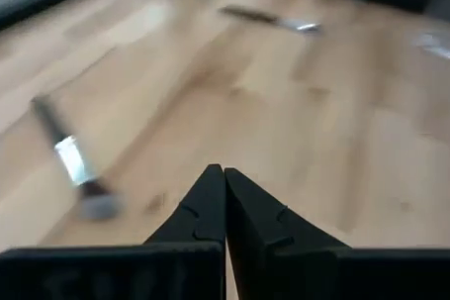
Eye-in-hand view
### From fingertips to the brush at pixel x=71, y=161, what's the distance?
6.8 in.

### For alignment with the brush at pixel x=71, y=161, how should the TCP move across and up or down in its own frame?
4.2 in left, then 2.2 in down.

